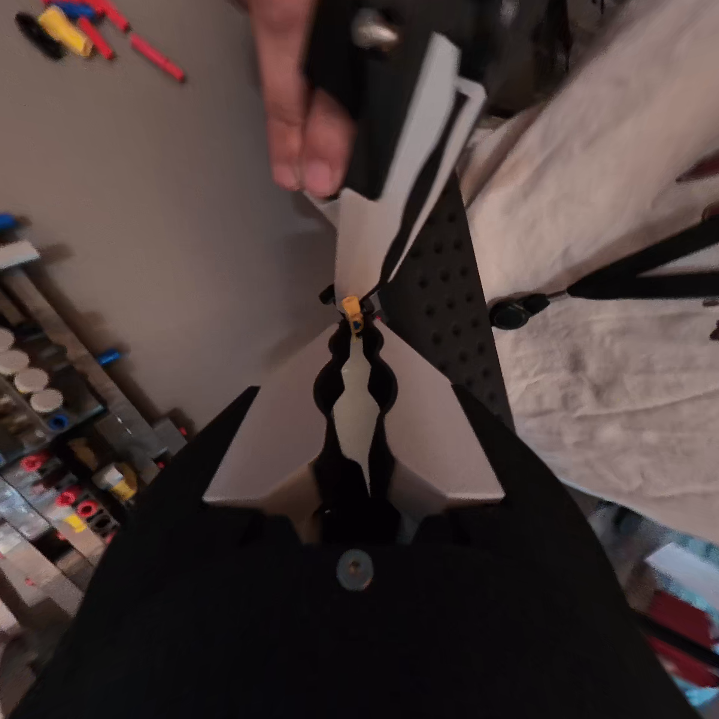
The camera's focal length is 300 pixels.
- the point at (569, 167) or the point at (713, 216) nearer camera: the point at (713, 216)
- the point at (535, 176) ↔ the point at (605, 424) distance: 19.4 cm
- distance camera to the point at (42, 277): 13.2 cm
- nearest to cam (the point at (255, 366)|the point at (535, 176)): the point at (255, 366)
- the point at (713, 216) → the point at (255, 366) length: 27.1 cm
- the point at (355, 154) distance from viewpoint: 9.2 cm
